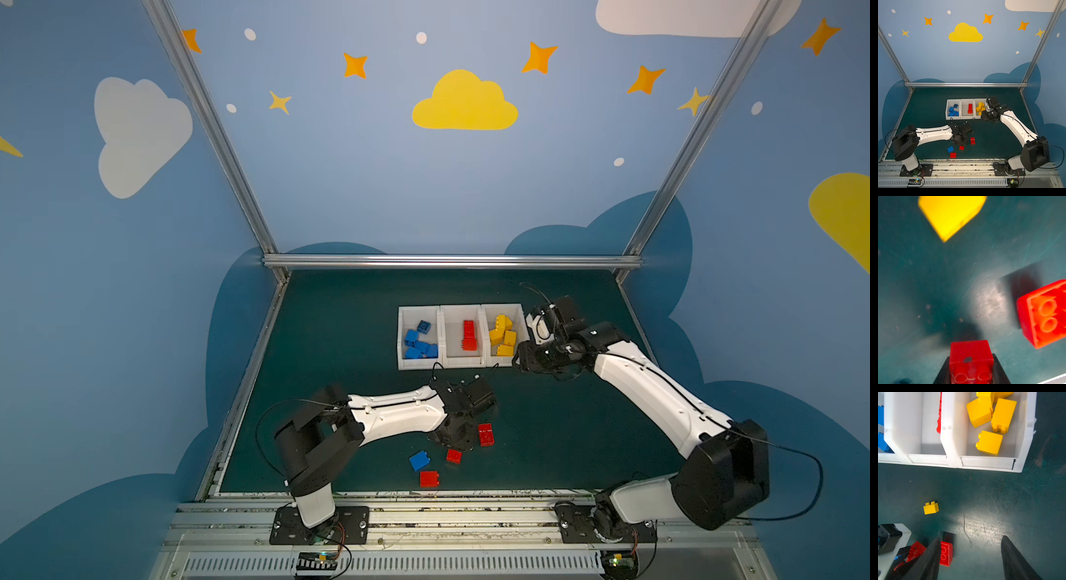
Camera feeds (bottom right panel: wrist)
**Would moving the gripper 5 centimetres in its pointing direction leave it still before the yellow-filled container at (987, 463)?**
Yep.

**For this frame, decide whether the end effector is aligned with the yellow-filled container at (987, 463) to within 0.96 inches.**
Nope.

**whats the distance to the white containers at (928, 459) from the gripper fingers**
Looks like 17.9 centimetres.

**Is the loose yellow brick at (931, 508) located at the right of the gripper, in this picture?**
Nope.

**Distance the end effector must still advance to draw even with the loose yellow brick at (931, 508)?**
Around 14.4 centimetres to go.

